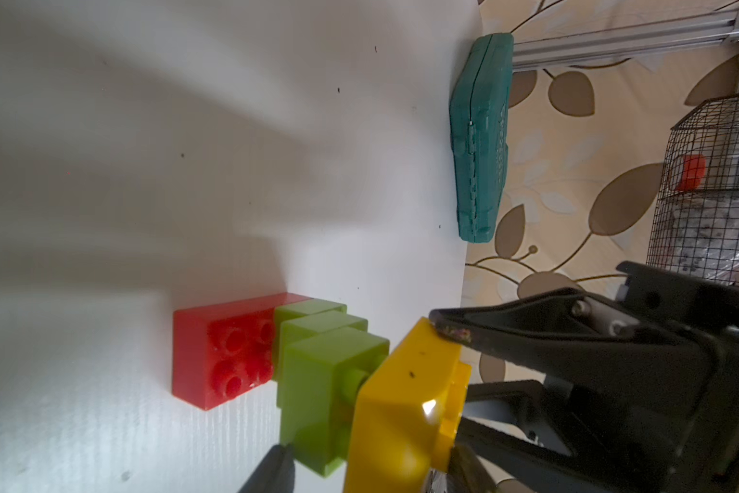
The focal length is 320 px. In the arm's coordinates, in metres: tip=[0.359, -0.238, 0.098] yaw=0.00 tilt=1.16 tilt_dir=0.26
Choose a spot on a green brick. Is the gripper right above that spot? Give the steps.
Green brick: pixel (315, 380)
Where the gripper would land: (222, 408)
Offset right in the picture ≈ -0.004 m
Offset up in the picture ≈ 0.023 m
Picture right, in the arm's axes = (cos(yaw), sin(yaw)) = (cos(0.00), sin(0.00)) = (1.000, 0.000)
Picture up, in the arm's axes = (-sin(yaw), cos(yaw)) = (0.000, 1.000)
Move = offset right × picture right + offset up × picture up = -0.004 × (1.000, 0.000) + 0.023 × (0.000, 1.000) = (-0.004, 0.023) m
Target = tip + move = (0.359, -0.238) + (-0.004, 0.023) = (0.355, -0.215) m
Length of the move = √((-0.004)² + 0.023²) = 0.023 m
Lined up (within 0.02 m)? 0.023 ≥ 0.02, so no
